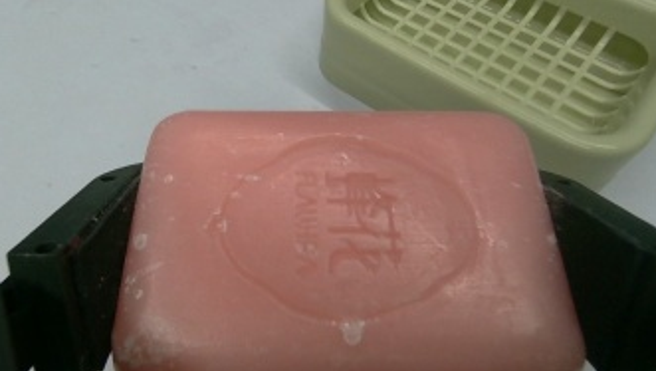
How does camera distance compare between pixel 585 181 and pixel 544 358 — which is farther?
pixel 585 181

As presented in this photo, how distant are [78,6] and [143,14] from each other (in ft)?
0.124

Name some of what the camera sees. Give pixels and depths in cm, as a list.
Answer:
- pink soap bar (349, 252): 7.1 cm

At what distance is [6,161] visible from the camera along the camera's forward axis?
0.539 feet

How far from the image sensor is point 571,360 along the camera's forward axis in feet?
0.227

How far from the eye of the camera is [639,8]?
0.168m

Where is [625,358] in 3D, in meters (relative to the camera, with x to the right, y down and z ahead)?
(0.045, 0.027, 0.071)

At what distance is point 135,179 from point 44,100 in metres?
0.134

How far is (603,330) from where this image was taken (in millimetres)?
74

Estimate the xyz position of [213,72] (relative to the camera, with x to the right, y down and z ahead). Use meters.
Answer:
(-0.052, -0.051, 0.190)

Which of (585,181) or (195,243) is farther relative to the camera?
(585,181)

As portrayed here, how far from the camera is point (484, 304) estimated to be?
2.73 inches

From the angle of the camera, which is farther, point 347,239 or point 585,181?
point 585,181

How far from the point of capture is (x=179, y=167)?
0.251 feet

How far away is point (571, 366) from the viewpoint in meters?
0.069

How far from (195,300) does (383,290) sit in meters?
0.029

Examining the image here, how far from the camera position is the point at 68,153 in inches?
6.58

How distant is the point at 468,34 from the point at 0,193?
0.648ft
